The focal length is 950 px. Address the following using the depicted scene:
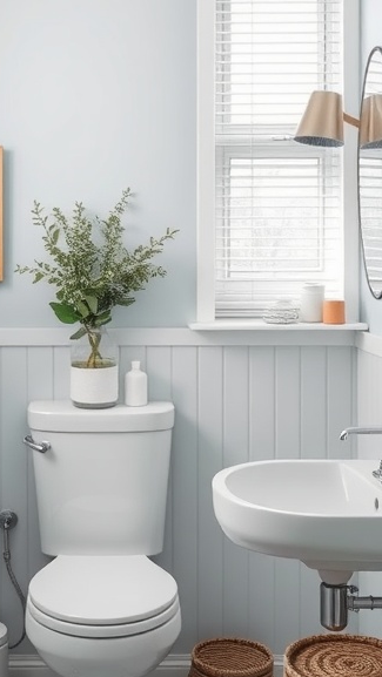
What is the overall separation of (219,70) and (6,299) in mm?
958

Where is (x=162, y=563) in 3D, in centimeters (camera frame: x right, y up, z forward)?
(-9, -69, 295)

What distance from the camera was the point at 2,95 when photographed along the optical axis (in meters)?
2.84

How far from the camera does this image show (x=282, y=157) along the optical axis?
9.65ft

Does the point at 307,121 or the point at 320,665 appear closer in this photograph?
the point at 320,665

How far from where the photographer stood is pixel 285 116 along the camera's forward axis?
2929mm

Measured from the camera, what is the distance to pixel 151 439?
2.74 metres

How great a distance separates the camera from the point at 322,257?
2.97m

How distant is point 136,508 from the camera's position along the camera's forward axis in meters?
2.74

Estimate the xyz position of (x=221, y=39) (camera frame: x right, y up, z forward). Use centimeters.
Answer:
(9, 92, 289)

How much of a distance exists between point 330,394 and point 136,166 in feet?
3.01

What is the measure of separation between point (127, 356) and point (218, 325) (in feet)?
0.97

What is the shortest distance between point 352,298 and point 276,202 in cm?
37

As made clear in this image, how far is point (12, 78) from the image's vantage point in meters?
2.84

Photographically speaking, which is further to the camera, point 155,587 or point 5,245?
point 5,245

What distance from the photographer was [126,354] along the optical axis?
2.91 m

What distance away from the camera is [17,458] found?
291 cm

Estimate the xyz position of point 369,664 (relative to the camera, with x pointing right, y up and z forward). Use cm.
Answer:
(40, -74, 221)

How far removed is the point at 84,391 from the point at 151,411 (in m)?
0.20

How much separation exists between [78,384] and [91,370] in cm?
6

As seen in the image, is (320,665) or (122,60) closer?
(320,665)
